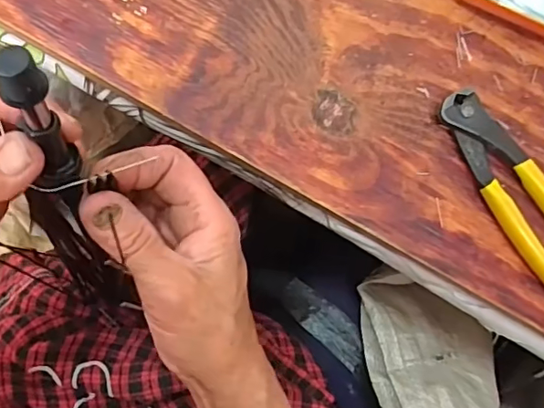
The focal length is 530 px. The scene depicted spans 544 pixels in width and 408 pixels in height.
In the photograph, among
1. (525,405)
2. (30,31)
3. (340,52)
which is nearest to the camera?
(30,31)

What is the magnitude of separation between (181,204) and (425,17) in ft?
0.728

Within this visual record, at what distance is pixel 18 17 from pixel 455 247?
12.23 inches

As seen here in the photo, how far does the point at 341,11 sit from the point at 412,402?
0.341m

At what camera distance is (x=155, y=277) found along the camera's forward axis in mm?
248

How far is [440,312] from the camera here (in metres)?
0.556

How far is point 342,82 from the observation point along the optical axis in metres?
0.351

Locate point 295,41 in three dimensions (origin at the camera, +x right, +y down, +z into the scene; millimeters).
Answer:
(15, -106, 349)

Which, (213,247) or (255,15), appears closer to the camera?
(213,247)

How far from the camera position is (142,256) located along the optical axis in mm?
249

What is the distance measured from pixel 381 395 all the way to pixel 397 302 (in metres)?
0.096

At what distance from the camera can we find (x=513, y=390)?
0.690 m

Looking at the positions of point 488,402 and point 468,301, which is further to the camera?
point 488,402

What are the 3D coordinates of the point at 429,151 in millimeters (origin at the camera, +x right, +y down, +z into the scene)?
(102, -35, 353)

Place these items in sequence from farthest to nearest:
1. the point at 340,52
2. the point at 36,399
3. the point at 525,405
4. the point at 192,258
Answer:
1. the point at 525,405
2. the point at 36,399
3. the point at 340,52
4. the point at 192,258

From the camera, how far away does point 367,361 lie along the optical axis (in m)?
0.518

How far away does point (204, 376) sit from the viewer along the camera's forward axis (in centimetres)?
26.8

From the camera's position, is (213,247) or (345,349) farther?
(345,349)

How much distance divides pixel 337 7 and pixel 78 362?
33.3 centimetres

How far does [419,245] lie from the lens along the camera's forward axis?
344 mm

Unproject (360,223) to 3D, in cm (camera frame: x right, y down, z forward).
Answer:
(5.5, 1.2, 34.0)

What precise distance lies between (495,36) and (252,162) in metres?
0.193

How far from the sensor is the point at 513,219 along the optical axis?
1.138ft
